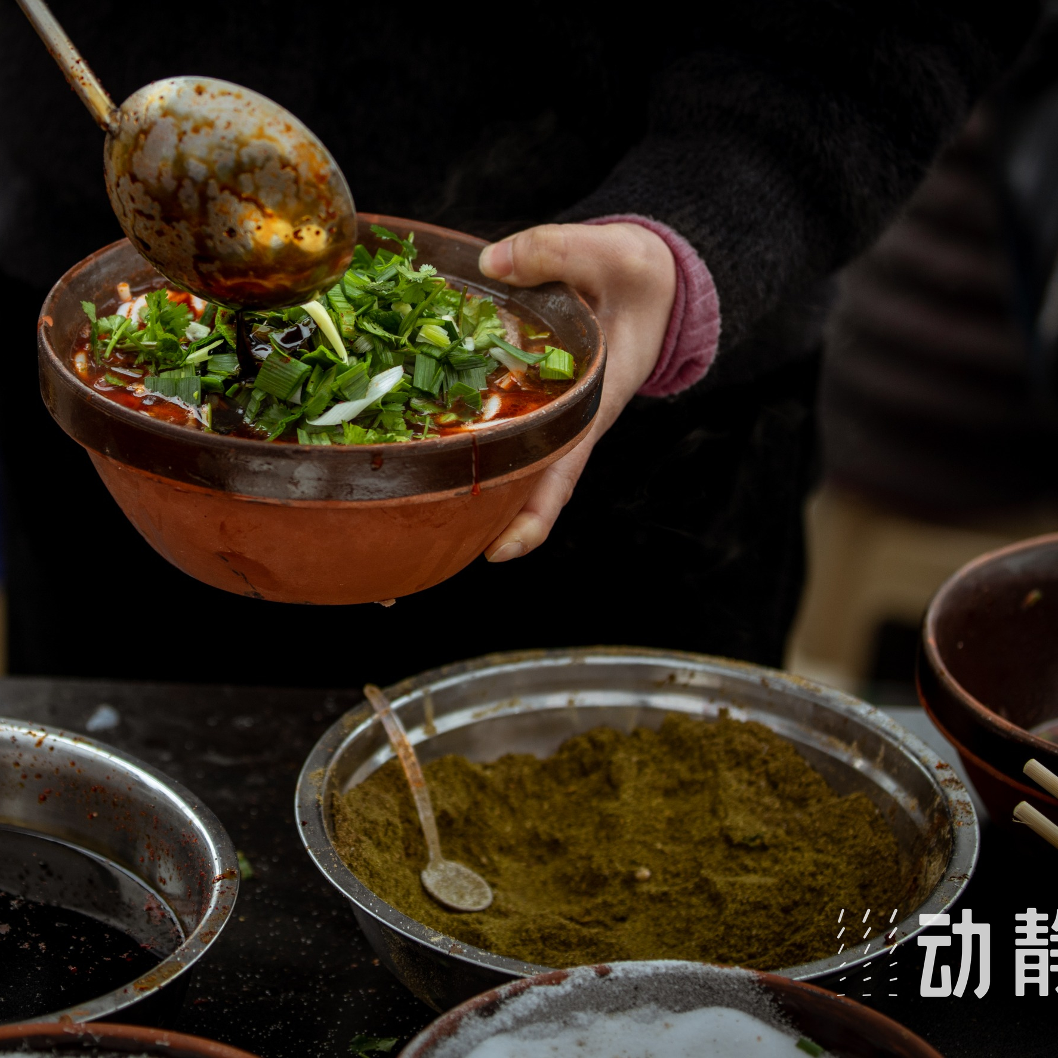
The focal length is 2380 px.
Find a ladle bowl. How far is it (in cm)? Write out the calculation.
Position in the image: (228, 194)
Edges: (119, 110), (341, 277)
Span in the image = √((341 - 119)² + (277 - 110)²) = 278 px
True span ≈ 8.5 cm
Distance from the camera = focal length × true span / span in the image = 2380 × 8.5 / 278 = 72.8 cm
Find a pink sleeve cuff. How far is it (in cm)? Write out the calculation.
Position in the image: (685, 314)
Edges: (667, 225), (692, 382)
Span in the image = √((692 - 667)² + (382 - 225)²) = 159 px
True span ≈ 5.6 cm
Distance from the camera = focal length × true span / span in the image = 2380 × 5.6 / 159 = 83.8 cm
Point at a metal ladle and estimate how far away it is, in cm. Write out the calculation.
Position in the image: (438, 869)
Edges: (373, 686), (468, 912)
Span in the image = √((468 - 373)² + (912 - 686)²) = 245 px
True span ≈ 8.2 cm
Distance from the camera = focal length × true span / span in the image = 2380 × 8.2 / 245 = 79.7 cm
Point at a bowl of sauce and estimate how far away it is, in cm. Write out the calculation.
Position in the image: (302, 425)
Edges: (60, 420), (597, 404)
Span in the image = √((597 - 60)² + (420 - 404)²) = 537 px
True span ≈ 16.7 cm
Distance from the camera = focal length × true span / span in the image = 2380 × 16.7 / 537 = 74.0 cm
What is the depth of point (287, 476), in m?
0.70
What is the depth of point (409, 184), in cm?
94.5
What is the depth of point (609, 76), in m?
0.93
